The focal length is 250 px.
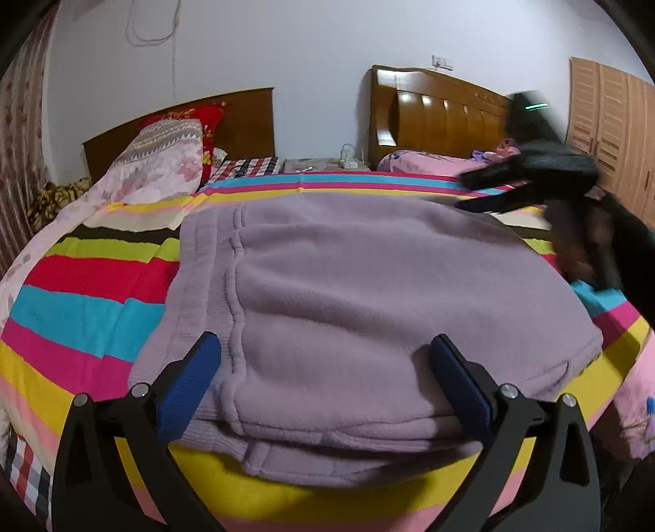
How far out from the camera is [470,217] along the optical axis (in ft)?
0.654

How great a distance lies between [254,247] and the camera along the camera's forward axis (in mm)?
157

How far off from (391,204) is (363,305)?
11.8 centimetres

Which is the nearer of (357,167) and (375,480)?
(375,480)

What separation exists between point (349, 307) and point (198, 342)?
0.071 meters

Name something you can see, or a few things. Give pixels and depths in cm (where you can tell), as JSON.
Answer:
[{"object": "wardrobe", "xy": [605, 122]}, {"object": "striped bedspread", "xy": [82, 310]}, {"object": "dark headboard", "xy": [245, 119], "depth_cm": 128.0}, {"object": "glossy headboard", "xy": [442, 119], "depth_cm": 130.0}]

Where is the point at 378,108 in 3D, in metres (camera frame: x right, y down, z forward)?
(0.324, -0.990, 1.300)

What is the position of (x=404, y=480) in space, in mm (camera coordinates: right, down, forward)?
(34, 91, 77)

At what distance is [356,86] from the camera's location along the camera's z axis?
1.277 m

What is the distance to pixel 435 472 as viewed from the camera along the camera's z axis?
0.091 metres

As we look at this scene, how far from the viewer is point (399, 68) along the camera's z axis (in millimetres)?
1181

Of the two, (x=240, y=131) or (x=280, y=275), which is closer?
(x=280, y=275)

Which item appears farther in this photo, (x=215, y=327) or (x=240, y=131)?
(x=240, y=131)

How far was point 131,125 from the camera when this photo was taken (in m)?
1.077

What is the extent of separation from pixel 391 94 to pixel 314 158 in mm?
652

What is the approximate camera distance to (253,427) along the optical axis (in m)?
0.078

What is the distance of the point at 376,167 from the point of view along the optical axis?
145.7 cm
